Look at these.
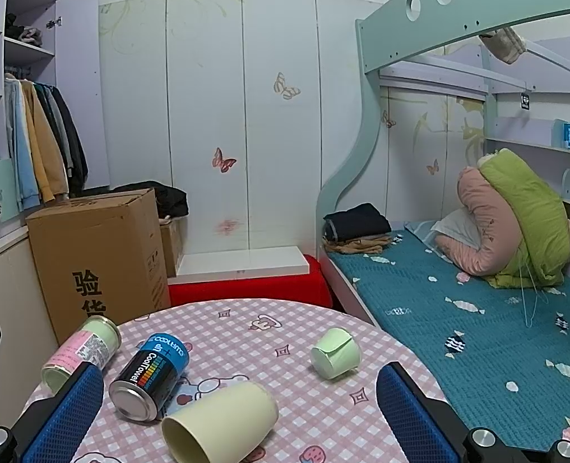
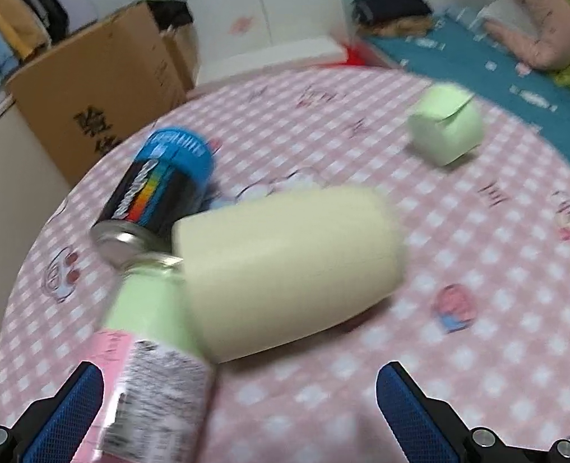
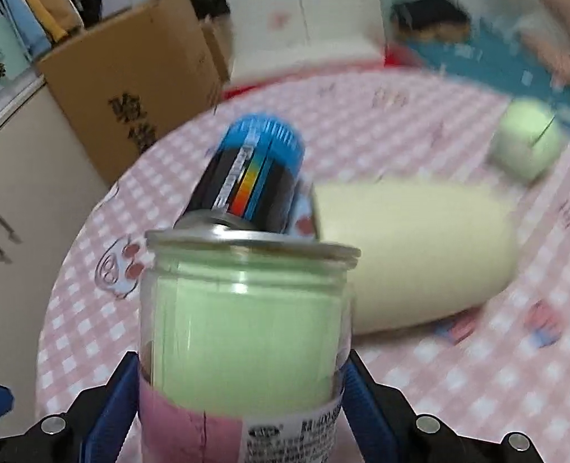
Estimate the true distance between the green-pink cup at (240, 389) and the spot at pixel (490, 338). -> approx. 0.5 ft
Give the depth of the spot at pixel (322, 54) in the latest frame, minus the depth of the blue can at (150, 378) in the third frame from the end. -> 3.3 ft
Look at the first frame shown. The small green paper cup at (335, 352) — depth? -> approx. 1.3 ft
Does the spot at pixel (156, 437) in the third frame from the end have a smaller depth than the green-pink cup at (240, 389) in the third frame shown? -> nope
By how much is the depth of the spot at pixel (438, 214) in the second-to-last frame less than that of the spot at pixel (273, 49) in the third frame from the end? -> 4.6 ft
